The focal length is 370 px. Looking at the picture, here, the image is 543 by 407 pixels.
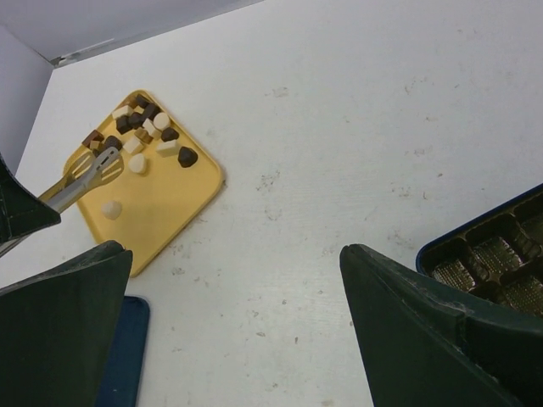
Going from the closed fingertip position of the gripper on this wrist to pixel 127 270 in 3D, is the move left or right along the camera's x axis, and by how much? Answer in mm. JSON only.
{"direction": "left", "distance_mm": 44}

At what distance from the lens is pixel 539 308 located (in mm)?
330

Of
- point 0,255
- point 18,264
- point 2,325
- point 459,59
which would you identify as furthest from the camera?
point 18,264

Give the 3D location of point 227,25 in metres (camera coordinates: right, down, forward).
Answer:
(-0.078, -0.318, 0.648)

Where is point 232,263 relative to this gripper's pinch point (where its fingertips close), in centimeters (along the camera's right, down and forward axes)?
(-3.5, 5.8, 31.8)

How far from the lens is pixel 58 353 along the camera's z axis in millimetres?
89

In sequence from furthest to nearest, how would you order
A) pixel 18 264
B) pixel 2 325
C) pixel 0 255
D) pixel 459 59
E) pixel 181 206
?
pixel 18 264, pixel 181 206, pixel 459 59, pixel 0 255, pixel 2 325

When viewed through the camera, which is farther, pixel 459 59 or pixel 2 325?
pixel 459 59

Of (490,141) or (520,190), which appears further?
(490,141)

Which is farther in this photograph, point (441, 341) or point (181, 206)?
point (181, 206)

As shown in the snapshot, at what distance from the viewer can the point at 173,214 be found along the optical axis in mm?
529

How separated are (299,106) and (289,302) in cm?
26.7

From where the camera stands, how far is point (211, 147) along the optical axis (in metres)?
0.553

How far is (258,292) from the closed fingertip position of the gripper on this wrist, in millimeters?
303

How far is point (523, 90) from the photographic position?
416 mm

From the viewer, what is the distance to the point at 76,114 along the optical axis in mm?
725

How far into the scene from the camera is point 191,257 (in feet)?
1.615

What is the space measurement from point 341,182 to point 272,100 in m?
0.175

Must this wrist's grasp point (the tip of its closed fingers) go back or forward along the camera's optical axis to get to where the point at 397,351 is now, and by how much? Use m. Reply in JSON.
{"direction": "back", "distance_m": 0.046}

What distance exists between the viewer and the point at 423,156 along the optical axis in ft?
1.404

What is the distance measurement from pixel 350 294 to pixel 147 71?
2.201 ft

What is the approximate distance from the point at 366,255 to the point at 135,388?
0.434 metres

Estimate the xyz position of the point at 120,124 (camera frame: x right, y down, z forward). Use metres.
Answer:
(-0.265, -0.140, 0.627)

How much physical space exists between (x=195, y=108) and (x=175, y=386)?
0.412 m

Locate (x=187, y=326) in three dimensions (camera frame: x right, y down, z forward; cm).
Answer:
(-10.6, 15.5, 45.6)

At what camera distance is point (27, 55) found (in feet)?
2.692

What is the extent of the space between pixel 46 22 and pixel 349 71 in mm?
684
